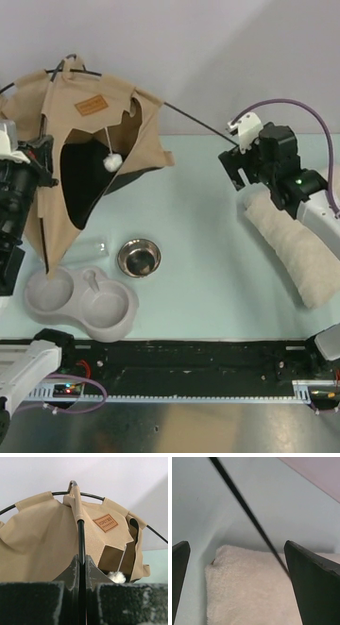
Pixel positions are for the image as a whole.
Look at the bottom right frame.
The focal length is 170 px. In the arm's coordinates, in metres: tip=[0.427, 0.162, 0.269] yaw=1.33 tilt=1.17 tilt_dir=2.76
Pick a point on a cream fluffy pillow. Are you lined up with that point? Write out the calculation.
Cream fluffy pillow: at (245, 593)
Spot straight below the gripper: (202, 560)
Gap right in the picture ~ 0.059 m
Gap up in the picture ~ -0.059 m
Picture right, in the arm's axes = (cos(yaw), sin(yaw)) = (cos(1.33), sin(1.33)) = (0.238, 0.971)
Picture up, in the arm's axes = (-sin(yaw), cos(yaw)) = (-0.971, 0.238)
Move = gap right * picture right + gap up * picture up = 0.059 * (0.238, 0.971) + (-0.059) * (-0.971, 0.238) = (0.071, 0.043) m
Goal = tip + move = (0.427, 0.162) + (0.071, 0.043) = (0.498, 0.205) m
Length of the move = sqrt(0.071**2 + 0.043**2) = 0.083 m
Lined up (within 0.02 m)? 0.083 >= 0.02, so no
